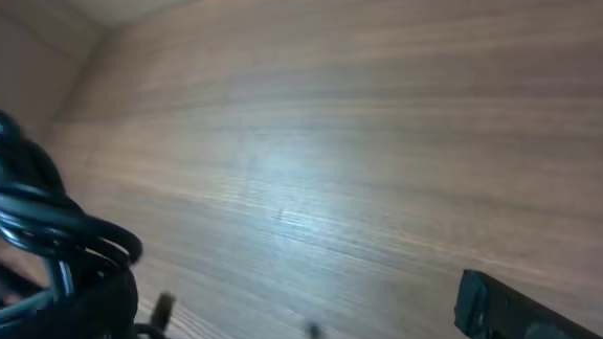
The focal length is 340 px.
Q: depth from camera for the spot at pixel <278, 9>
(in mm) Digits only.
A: 512
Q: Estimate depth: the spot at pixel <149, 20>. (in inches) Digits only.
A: 29.2
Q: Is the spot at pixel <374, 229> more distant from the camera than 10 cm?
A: yes
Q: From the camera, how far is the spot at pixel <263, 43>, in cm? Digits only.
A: 50.0
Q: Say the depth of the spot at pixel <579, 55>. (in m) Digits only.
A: 0.277
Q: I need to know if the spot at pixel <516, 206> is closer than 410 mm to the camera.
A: yes
